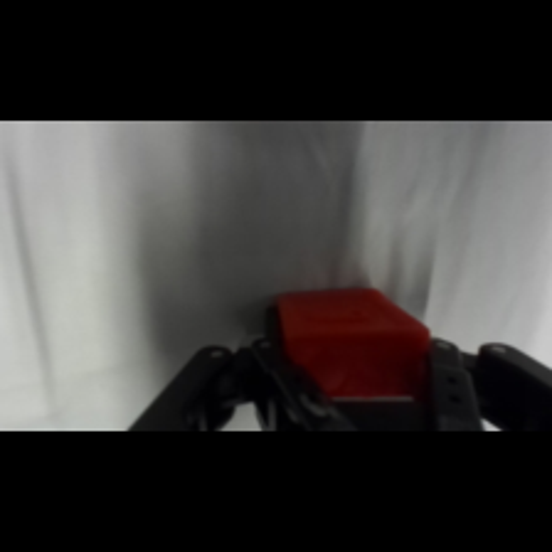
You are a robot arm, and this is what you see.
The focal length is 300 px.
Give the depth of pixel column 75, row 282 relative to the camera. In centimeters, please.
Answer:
14.3cm.
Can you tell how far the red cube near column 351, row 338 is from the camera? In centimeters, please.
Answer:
10.4cm.
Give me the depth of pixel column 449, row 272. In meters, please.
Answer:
0.159m.
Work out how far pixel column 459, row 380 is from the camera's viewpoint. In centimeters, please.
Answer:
8.7cm.
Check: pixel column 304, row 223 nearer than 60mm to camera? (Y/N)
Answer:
N.
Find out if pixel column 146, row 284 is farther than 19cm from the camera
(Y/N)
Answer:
N.
